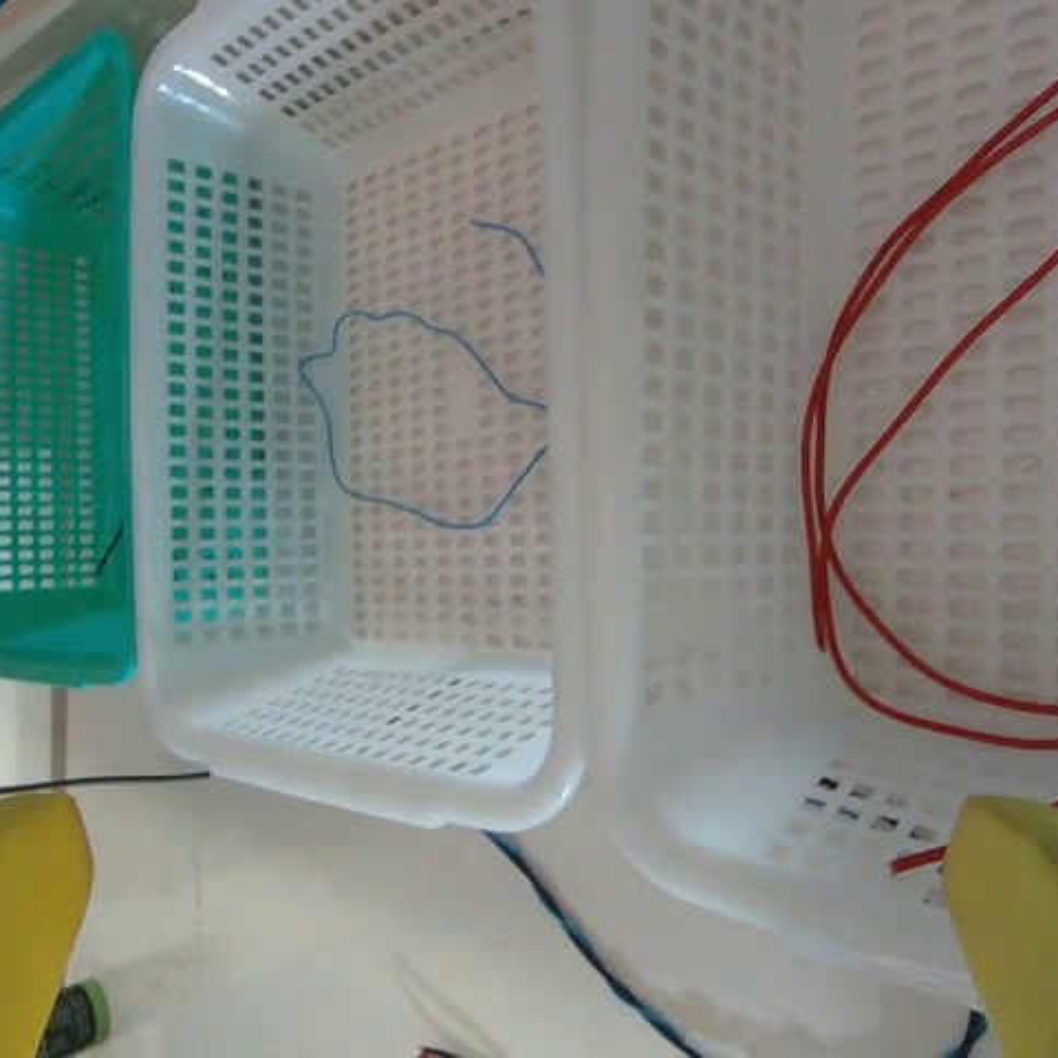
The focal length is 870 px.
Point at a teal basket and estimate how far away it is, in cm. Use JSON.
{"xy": [36, 208], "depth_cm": 61.9}
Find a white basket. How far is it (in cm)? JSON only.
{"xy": [344, 651], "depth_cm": 47.5}
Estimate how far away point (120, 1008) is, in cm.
65.1
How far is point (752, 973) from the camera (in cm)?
33.4
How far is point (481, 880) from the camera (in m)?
0.423
